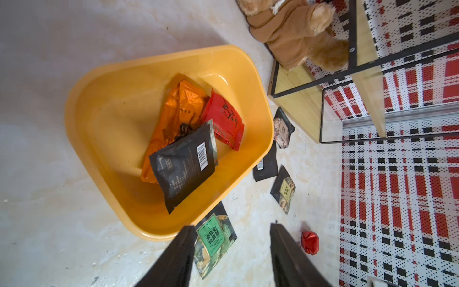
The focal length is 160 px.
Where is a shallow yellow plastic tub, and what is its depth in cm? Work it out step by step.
Location: (117, 99)
Edge pixels: (92, 178), (259, 76)
Size in pixels = √((259 − 92)² + (178 − 76)²) = 196 px
True size ≈ 24.4 cm
Depth = focal length × true size ÷ size in pixels = 160 × 24.4 ÷ 196 = 19.9 cm
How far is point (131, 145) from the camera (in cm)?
19.6
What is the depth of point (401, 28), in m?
0.399
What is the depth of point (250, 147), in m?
0.291
